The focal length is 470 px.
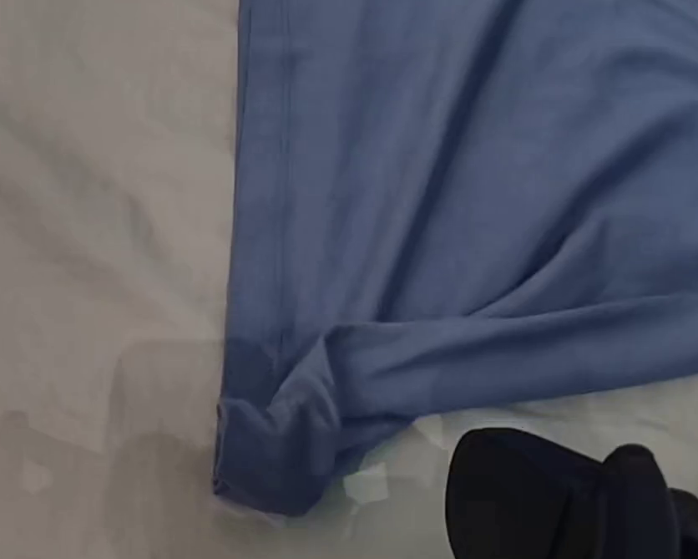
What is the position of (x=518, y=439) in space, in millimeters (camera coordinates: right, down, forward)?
(33, 30, 86)

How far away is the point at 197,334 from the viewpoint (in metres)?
0.15

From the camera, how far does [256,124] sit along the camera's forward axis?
190 mm

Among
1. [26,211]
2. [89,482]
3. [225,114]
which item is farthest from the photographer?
[225,114]

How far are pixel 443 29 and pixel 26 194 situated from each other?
0.737 feet

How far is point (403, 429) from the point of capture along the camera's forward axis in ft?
0.50

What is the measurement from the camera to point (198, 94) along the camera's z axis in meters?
0.20

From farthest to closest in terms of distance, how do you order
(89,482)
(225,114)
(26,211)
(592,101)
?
(592,101) → (225,114) → (26,211) → (89,482)

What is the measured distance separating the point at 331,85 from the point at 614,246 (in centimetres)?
14.2

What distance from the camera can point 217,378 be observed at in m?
0.15

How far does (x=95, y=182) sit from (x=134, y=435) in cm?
10.5

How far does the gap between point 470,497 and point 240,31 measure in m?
0.22

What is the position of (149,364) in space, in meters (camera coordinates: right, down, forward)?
(-0.065, 0.030, 0.148)

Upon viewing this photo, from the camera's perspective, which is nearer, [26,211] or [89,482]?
[89,482]

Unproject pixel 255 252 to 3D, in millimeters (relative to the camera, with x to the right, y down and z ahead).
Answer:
(-33, -9, 167)

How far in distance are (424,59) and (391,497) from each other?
0.621 feet

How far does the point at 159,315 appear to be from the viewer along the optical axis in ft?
0.51

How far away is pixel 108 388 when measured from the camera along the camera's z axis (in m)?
0.14

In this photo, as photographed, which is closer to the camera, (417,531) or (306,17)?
(417,531)

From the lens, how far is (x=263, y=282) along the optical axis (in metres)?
0.16

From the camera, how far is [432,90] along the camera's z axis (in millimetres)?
206

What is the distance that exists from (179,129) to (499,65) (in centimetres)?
16.4

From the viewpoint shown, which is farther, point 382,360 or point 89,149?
point 89,149
